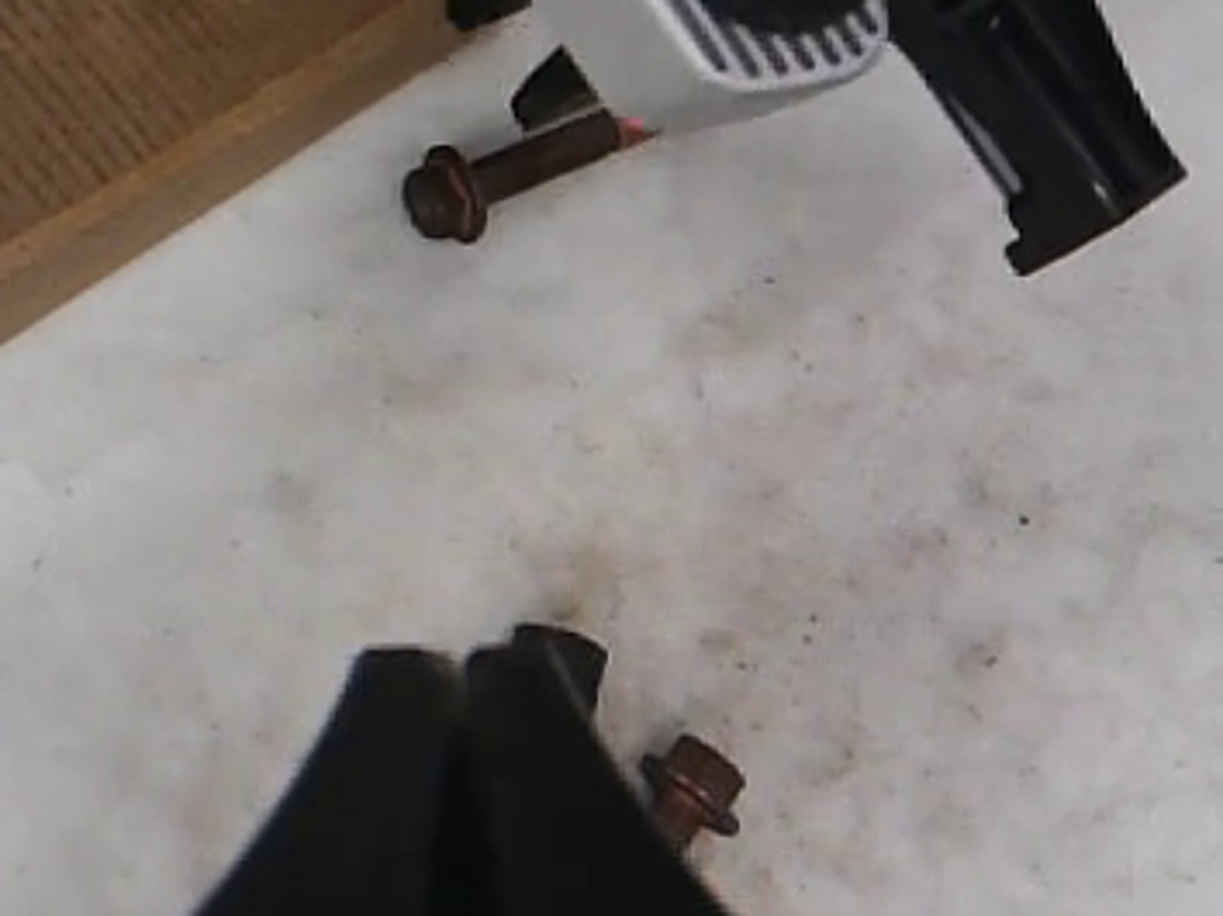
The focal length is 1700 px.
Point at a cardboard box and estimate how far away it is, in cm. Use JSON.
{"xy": [32, 115], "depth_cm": 33.6}
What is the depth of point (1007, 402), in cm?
36.1
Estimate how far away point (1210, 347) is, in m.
0.376
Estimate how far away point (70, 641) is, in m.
0.302
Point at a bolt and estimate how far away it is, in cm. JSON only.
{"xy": [692, 782], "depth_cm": 30.0}
